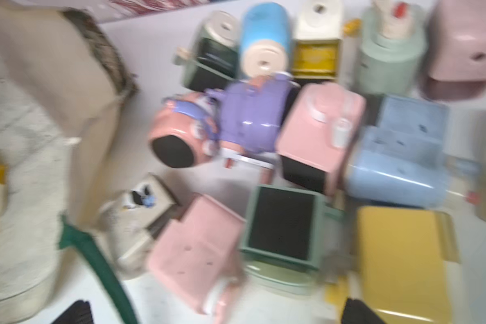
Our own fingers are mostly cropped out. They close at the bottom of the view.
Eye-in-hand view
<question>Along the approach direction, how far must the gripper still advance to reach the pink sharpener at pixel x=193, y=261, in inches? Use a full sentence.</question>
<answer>Along the tool axis, the pink sharpener at pixel x=193, y=261 sits beyond the tool tip by 4.1in.</answer>
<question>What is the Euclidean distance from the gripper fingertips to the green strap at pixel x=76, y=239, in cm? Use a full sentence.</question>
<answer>The Euclidean distance from the gripper fingertips to the green strap at pixel x=76, y=239 is 18.5cm.</answer>
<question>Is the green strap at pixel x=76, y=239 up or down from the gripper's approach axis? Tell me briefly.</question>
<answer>Move the gripper down.</answer>
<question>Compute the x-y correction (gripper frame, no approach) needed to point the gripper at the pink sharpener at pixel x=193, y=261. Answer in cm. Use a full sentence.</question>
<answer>It's 2.1cm to the left and 8.3cm down in the gripper's frame.</answer>
